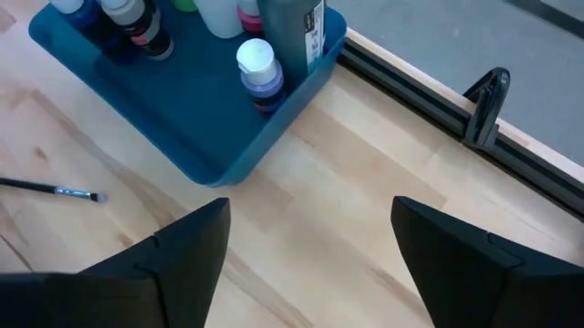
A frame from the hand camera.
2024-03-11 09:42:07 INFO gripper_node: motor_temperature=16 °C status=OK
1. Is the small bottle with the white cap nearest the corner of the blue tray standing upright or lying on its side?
The small bottle is standing upright.
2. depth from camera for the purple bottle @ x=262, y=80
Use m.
around 0.22 meters
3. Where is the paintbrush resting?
The paintbrush is resting on the bare surface of a light wooden table, outside the blue tray.
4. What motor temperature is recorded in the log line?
The recorded motor temperature is 16 °C.
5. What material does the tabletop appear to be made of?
Light-coloured wood
